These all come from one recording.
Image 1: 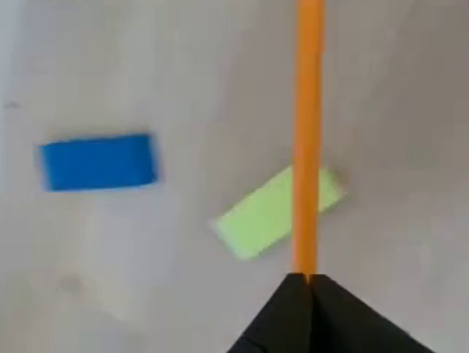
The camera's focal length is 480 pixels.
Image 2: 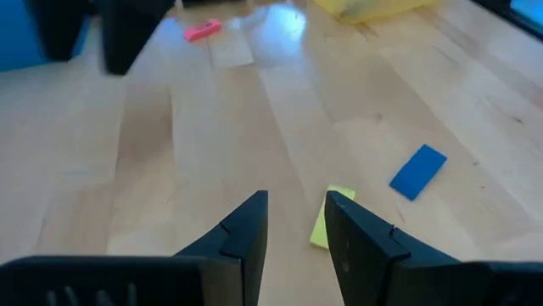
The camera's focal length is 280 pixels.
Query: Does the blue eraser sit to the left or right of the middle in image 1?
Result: Left
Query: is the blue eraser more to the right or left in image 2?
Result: Right
